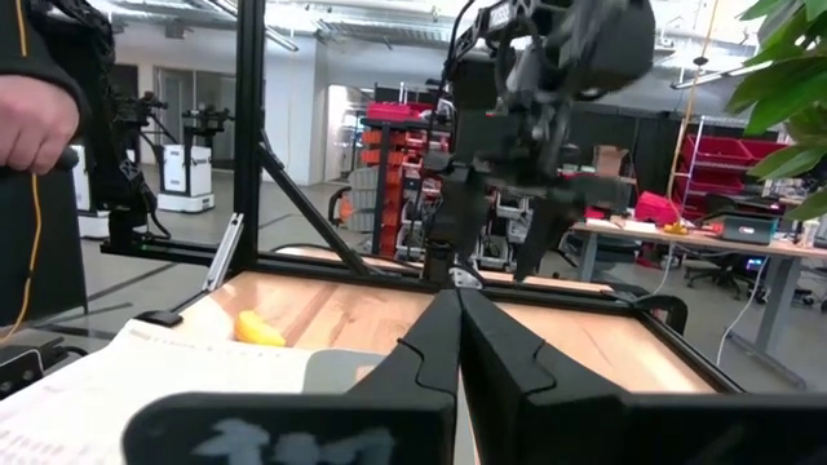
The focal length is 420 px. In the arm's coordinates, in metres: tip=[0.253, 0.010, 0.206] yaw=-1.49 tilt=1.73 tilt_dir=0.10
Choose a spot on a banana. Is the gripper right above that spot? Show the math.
Banana: at (253, 331)
Going straight down, the gripper lands: below the picture
Gap right in the picture ≈ -0.183 m
Gap up in the picture ≈ 0.347 m
Picture right, in the arm's axes = (cos(yaw), sin(yaw)) = (cos(-1.49), sin(-1.49)) = (0.081, -0.997)
Picture up, in the arm's axes = (-sin(yaw), cos(yaw)) = (0.997, 0.081)
Move = gap right × picture right + gap up × picture up = -0.183 × (0.081, -0.997) + 0.347 × (0.997, 0.081) = (0.331, 0.211) m
Target = tip + move = (0.253, 0.010) + (0.331, 0.211) = (0.584, 0.221) m
Length of the move = √(0.331² + 0.211²) = 0.393 m
Lined up (within 0.02 m)? 0.393 ≥ 0.02, so no
